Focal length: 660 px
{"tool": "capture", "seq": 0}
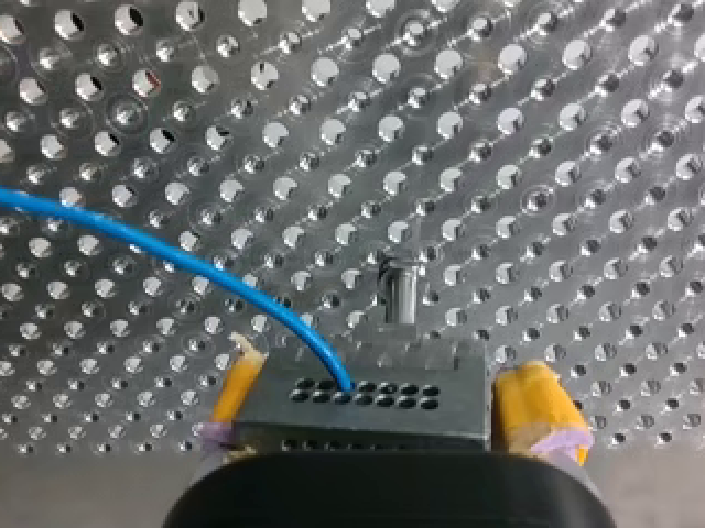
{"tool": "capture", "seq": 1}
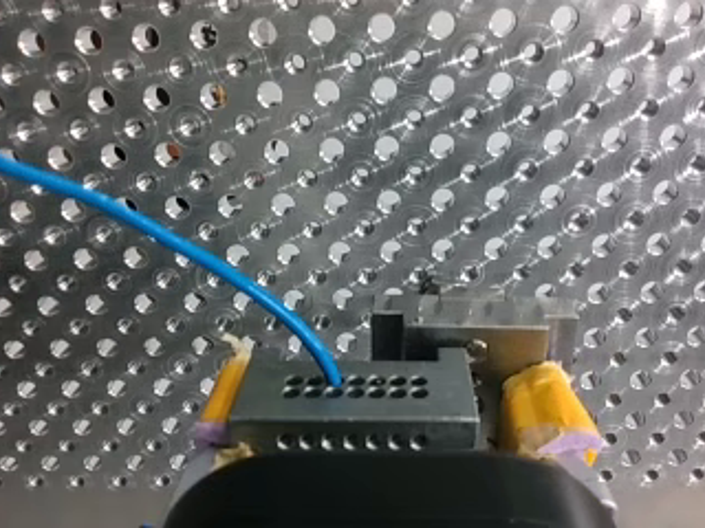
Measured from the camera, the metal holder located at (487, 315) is 5.0 inches away.
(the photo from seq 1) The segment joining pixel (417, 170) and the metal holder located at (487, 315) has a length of 4.8 inches.
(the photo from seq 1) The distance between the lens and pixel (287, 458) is 3.3 inches.
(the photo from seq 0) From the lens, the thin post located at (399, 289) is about 9.5 inches away.
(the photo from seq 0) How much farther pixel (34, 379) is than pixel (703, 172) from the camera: 3.2 inches.
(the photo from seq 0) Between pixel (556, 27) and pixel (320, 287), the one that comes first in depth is pixel (556, 27).
